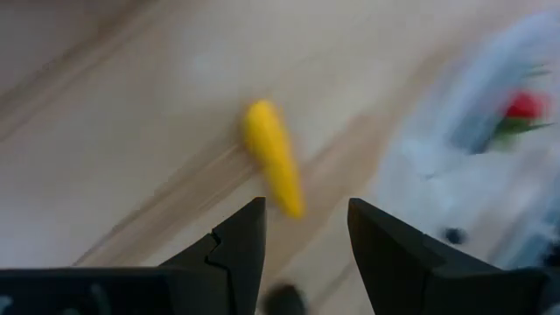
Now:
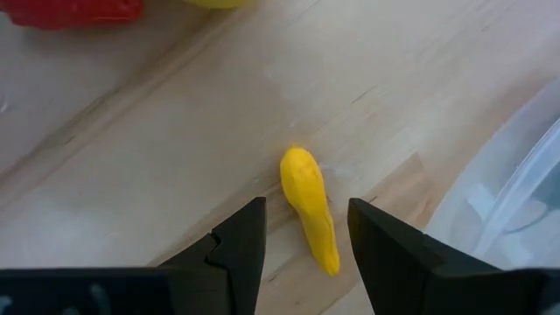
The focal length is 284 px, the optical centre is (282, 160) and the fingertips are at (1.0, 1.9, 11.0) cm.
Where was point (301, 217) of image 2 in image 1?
[266, 165]
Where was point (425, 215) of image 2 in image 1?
[373, 164]
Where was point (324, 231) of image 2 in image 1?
[288, 175]
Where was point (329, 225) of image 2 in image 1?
[293, 173]
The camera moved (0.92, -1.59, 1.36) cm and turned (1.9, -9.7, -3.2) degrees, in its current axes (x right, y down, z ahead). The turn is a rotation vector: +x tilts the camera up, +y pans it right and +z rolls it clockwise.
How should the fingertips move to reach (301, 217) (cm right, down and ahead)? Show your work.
Same point in image 1: (266, 165)
Lens distortion: small
With the camera's turn undone = (266, 165) rotated by (-1.9, 9.7, 3.2) degrees = (314, 175)
Parallax in y = 175 - 217 = -42 px
Pixels from centre = 175 - 160 = 15 px
Depth = (focal length * move down - pixels from centre * move ahead) / parallax = (284 * (-1.59) - 15 * 1.36) / (-42) = (-451.56 - 20.4) / (-42) = -471.96 / (-42) = 11.2 cm
Right of the camera = (x - centre x) * depth / focal length = (301 - 282) * 11.2 / 284 = 0.7 cm
Down from the camera = (y - centre y) * depth / focal length = (217 - 160) * 11.2 / 284 = 2.2 cm
Offset = (right, down, depth) - fingertips = (0.7, 2.2, 11.2) - (1.0, 1.9, 11.0) = (-0.3, 0.3, 0.2) cm
Between the fingers? yes
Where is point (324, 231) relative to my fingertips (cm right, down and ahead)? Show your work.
Same point in image 1: (288, 175)
Lens distortion: small
With the camera's turn undone = (288, 175) rotated by (-1.9, 9.7, 3.2) degrees = (336, 187)
Parallax in y = 187 - 231 = -44 px
Pixels from centre = 187 - 160 = 27 px
Depth = (focal length * move down - pixels from centre * move ahead) / parallax = (284 * (-1.59) - 27 * 1.36) / (-44) = (-451.56 - 36.72) / (-44) = -488.28 / (-44) = 11.1 cm
Right of the camera = (x - centre x) * depth / focal length = (324 - 282) * 11.1 / 284 = 1.6 cm
Down from the camera = (y - centre y) * depth / focal length = (231 - 160) * 11.1 / 284 = 2.8 cm
Offset = (right, down, depth) - fingertips = (1.6, 2.8, 11.1) - (1.0, 1.9, 11.0) = (0.6, 0.9, 0.1) cm
Between the fingers? yes
